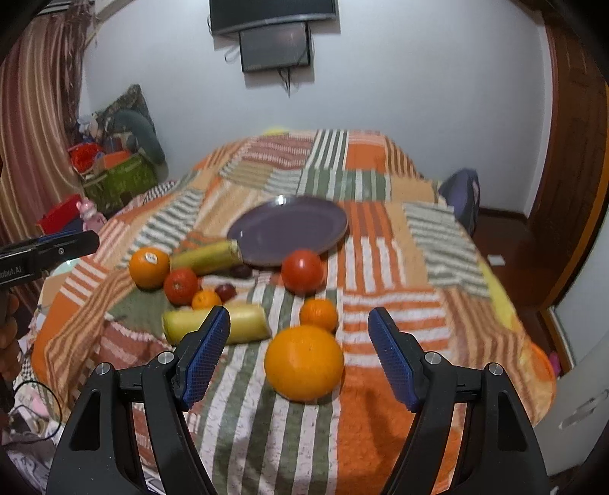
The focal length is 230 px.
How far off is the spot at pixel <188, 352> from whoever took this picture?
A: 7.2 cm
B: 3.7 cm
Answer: A
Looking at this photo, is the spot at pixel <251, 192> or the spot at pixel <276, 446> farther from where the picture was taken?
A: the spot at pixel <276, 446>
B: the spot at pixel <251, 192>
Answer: B
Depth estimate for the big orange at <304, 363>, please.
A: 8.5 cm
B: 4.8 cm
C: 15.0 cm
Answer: C
